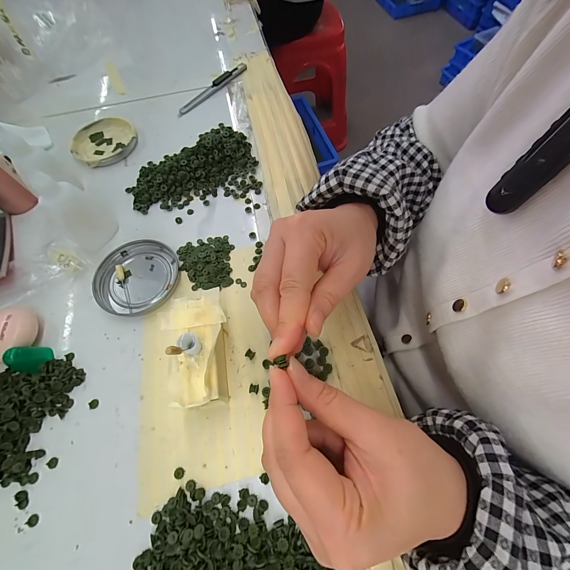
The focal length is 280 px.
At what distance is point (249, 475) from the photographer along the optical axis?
0.20m

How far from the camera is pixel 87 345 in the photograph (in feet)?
0.82

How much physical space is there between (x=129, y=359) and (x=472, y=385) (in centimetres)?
27.4

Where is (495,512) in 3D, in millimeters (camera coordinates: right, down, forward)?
(99, 107, 132)

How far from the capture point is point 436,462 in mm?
143

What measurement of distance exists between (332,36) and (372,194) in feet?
4.11

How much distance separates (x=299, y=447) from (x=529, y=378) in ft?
0.48

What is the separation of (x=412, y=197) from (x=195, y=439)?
0.960 ft

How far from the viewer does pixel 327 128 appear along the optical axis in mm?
1316

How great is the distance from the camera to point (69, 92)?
455mm

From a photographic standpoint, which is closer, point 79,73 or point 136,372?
point 136,372

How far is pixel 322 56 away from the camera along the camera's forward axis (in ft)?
3.65

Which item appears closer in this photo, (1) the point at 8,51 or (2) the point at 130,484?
(2) the point at 130,484

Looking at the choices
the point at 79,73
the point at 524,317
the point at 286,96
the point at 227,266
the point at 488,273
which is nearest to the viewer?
the point at 524,317

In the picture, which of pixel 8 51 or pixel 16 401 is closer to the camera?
pixel 16 401

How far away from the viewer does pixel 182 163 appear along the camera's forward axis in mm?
318

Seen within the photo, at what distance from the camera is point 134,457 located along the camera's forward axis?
0.690ft

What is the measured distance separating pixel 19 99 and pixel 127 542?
58.4cm

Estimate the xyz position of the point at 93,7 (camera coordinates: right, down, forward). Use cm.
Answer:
(-33.0, -47.6, 48.2)

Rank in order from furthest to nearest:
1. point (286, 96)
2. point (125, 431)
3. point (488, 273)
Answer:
point (286, 96), point (125, 431), point (488, 273)

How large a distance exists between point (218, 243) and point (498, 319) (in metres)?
0.24

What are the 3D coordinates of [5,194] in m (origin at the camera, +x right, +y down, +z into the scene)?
(-0.303, -0.098, 0.304)

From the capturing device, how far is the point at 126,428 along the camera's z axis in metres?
0.22
